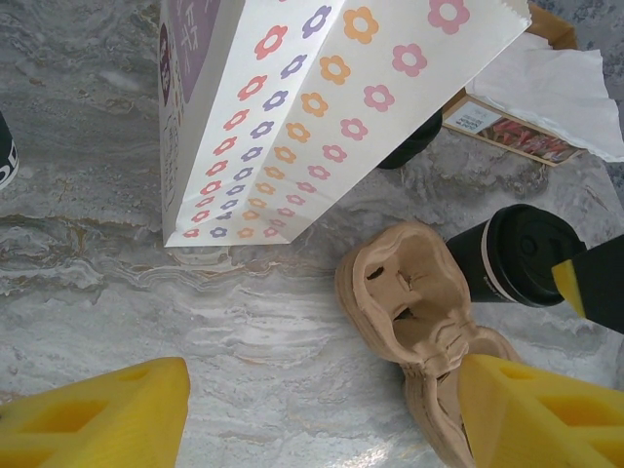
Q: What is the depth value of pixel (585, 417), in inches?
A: around 2.8 in
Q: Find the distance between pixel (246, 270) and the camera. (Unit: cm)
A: around 33.9 cm
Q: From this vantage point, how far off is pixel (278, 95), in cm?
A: around 17.5 cm
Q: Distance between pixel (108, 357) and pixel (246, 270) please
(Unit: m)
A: around 0.124 m
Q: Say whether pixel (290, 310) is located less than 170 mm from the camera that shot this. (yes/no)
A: no
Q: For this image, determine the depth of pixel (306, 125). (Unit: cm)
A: around 20.0 cm
